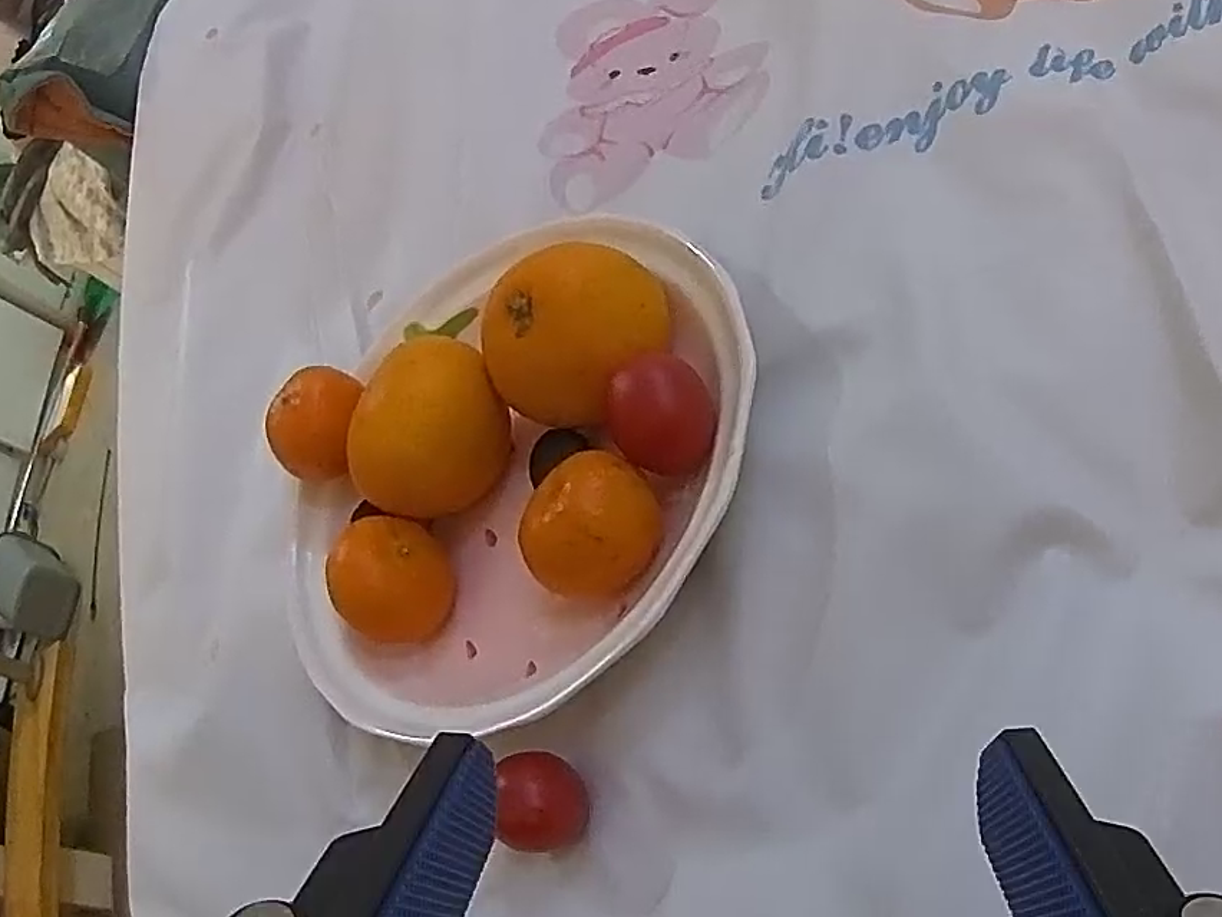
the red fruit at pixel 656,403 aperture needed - 3.3cm
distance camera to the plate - 27.5cm
